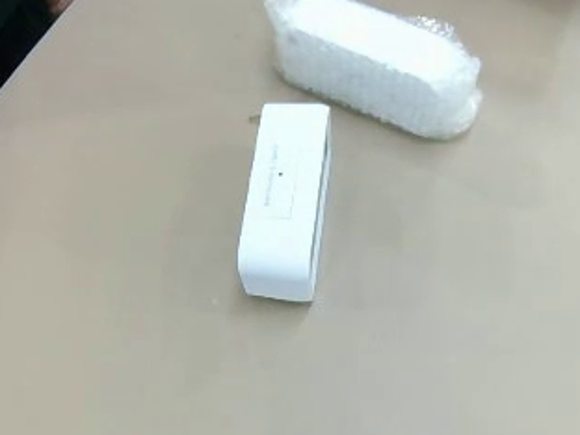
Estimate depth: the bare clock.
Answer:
approx. 437 mm
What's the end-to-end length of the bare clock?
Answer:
approx. 139 mm
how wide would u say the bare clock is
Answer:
approx. 52 mm
